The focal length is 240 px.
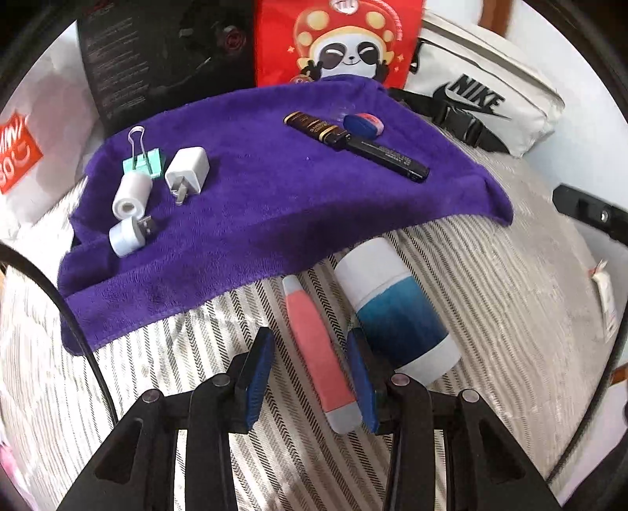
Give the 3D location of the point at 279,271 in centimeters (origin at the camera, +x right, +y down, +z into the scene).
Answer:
(-1.7, -0.1, 13.7)

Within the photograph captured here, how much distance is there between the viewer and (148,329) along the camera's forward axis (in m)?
0.121

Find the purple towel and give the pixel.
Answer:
[255,219]

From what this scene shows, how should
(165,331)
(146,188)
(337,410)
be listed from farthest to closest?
(146,188), (165,331), (337,410)

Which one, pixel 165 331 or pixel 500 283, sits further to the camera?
pixel 500 283

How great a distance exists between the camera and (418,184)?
187mm

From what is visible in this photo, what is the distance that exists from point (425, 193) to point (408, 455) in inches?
5.67

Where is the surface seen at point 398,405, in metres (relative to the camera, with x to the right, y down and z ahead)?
(0.029, 0.044, 0.067)

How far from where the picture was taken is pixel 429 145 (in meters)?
0.196

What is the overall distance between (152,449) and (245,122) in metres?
0.276

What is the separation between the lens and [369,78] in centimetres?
23.1

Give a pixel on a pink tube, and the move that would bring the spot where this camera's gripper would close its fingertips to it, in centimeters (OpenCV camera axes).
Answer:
(320, 346), offset (0.5, 0.2, -1.5)

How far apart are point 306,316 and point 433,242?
113 mm

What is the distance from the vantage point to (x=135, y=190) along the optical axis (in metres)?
0.138

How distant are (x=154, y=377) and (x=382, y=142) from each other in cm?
27.7

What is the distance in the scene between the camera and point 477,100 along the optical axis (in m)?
0.234

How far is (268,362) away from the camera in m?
0.102

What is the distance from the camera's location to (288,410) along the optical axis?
0.109 metres
